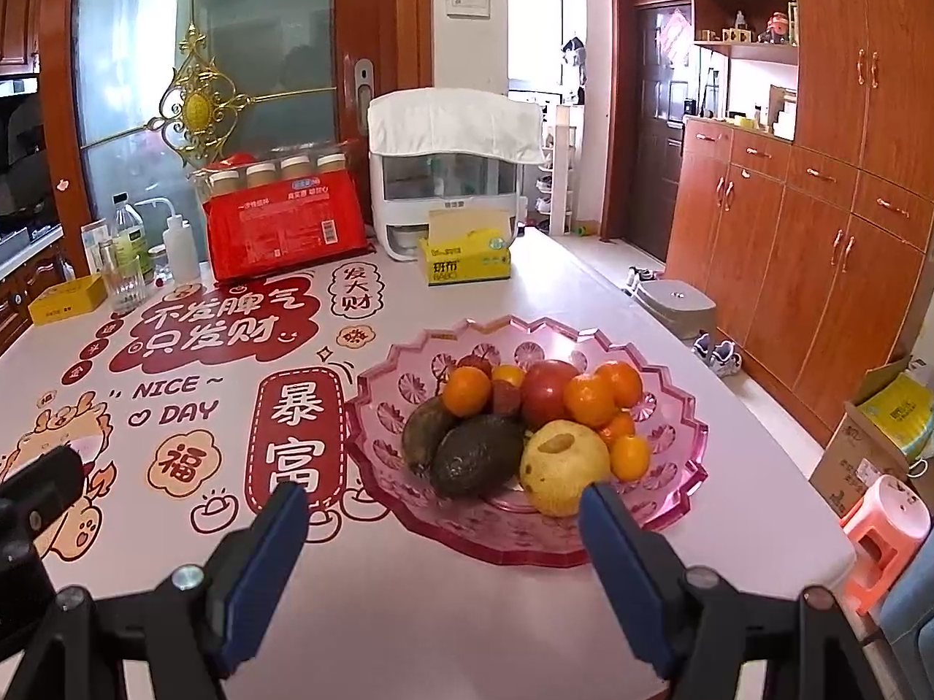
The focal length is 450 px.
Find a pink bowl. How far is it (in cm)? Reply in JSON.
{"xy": [654, 509], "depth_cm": 25.9}
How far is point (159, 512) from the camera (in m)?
0.317
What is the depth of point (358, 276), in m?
0.722
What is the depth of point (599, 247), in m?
3.099
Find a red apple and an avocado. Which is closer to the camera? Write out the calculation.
Red apple: pixel (545, 381), depth ≈ 36.4 cm
Avocado: pixel (476, 460), depth ≈ 31.2 cm
Comparison: 31.2 < 36.4
Closer: avocado
